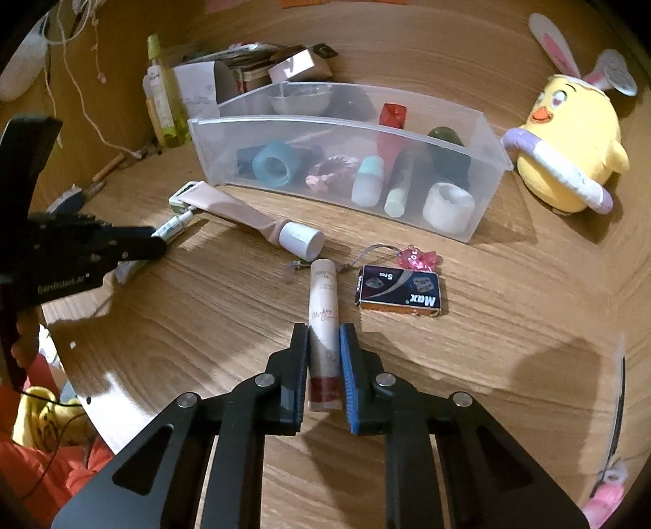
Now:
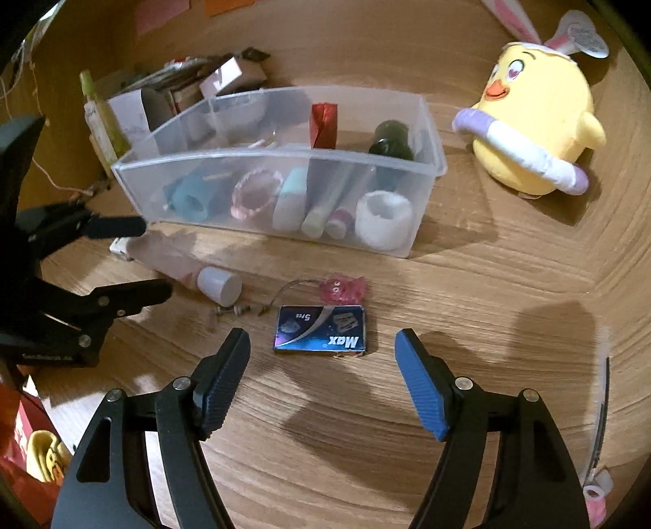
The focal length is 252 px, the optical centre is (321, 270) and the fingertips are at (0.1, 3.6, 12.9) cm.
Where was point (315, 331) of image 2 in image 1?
[398, 289]
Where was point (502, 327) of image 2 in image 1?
[543, 312]
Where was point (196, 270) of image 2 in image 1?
[280, 223]
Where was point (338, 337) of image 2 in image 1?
[418, 295]
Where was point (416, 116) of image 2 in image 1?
[476, 128]
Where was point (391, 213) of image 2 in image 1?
[457, 201]
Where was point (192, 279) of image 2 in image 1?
[274, 231]
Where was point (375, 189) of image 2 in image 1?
[444, 181]
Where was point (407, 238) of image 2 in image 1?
[468, 226]
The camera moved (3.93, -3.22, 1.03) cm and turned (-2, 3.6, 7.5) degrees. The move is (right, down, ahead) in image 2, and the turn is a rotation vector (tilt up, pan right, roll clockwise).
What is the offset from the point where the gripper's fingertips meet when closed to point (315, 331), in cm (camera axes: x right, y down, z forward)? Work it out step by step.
In image 1: (398, 289)
Lens distortion: small
With the camera's turn undone = (398, 289) rotated by (2, -3.6, -7.5) degrees = (382, 271)
Disparity in x = 382 - 315 = 67 px
Pixels from centre = 382 - 321 = 61 px
Depth = (focal length * move right - pixels from centre * move ahead) / disparity = (252 * 3.93 - 61 * 1.03) / 67 = (990.36 - 62.83) / 67 = 927.53 / 67 = 13.8 cm
Right of the camera = (x - centre x) * depth / focal length = (315 - 321) * 13.8 / 252 = -0.3 cm
Down from the camera = (y - centre y) * depth / focal length = (331 - 270) * 13.8 / 252 = 3.3 cm
Offset = (right, down, depth) - fingertips = (-0.3, 3.3, 13.8) - (0.1, 3.6, 12.9) = (-0.4, -0.3, 0.9) cm
Between the fingers? maybe
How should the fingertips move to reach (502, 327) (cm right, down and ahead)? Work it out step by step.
In image 1: (543, 312)
Lens distortion: too large to triangulate
Estimated depth: about 12.8 cm
Right of the camera: about 11.6 cm
Down from the camera: about 3.7 cm
Offset = (right, down, depth) - fingertips = (11.6, 3.7, 12.8) - (0.1, 3.6, 12.9) = (11.5, 0.1, -0.1) cm
Between the fingers? no
